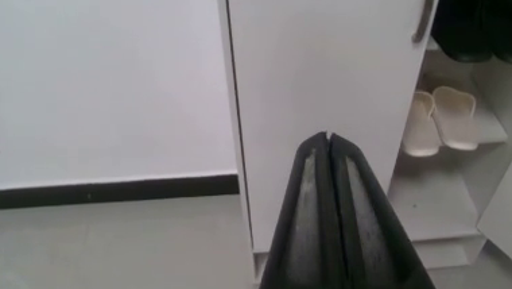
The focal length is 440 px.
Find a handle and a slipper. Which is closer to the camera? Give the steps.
Handle: pixel (418, 35), depth ≈ 51.9 cm
Slipper: pixel (453, 101), depth ≈ 83.6 cm
Compare the depths: 51.9 < 83.6
Closer to the camera: handle
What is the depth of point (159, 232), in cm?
104.9
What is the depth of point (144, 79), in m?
0.852
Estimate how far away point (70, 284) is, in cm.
96.5
